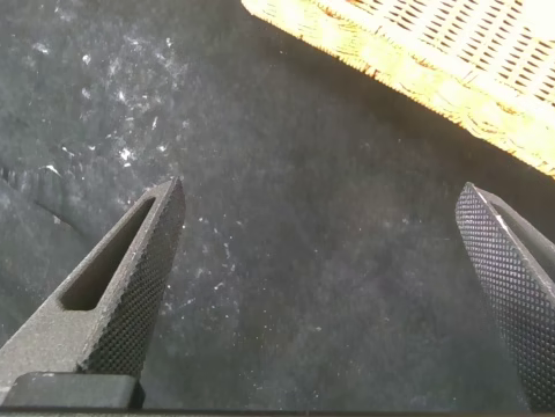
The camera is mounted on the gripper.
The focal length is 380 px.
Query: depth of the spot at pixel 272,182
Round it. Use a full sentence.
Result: The depth of the spot at pixel 272,182 is 11 in.
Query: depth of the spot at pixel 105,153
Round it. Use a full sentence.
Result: The depth of the spot at pixel 105,153 is 12 in.
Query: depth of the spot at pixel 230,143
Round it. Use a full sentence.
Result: The depth of the spot at pixel 230,143 is 11 in.
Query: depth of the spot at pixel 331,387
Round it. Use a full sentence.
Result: The depth of the spot at pixel 331,387 is 10 in.
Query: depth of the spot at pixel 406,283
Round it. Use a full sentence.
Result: The depth of the spot at pixel 406,283 is 10 in.
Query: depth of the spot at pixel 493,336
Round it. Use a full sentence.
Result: The depth of the spot at pixel 493,336 is 10 in.
